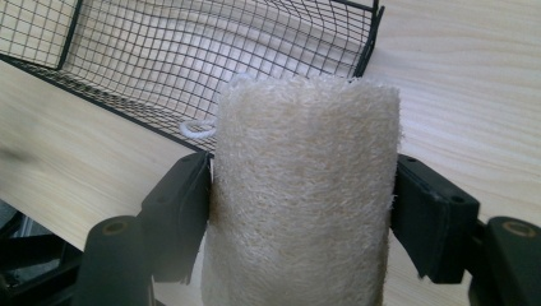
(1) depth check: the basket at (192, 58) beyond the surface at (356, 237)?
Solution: yep
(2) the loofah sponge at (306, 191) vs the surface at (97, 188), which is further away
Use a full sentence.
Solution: Seen from the camera, of the loofah sponge at (306, 191) and the surface at (97, 188) the further one is the surface at (97, 188).
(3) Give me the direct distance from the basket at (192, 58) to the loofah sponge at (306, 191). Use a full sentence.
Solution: The segment joining the basket at (192, 58) and the loofah sponge at (306, 191) has a length of 11.2 inches.
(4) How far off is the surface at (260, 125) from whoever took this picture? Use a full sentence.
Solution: The camera is separated from the surface at (260, 125) by 2.7 inches.
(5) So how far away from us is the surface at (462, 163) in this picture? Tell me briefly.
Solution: The depth of the surface at (462, 163) is 9.3 inches.
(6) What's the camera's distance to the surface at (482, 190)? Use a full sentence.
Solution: From where the picture was taken, the surface at (482, 190) is about 9.1 inches away.
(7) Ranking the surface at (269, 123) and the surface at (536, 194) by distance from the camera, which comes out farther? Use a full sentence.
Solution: Comparing the surface at (269, 123) with the surface at (536, 194), the object at greater depth is the surface at (536, 194).
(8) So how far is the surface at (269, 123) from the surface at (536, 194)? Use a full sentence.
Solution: The direct distance between the surface at (269, 123) and the surface at (536, 194) works out to 10.5 inches.
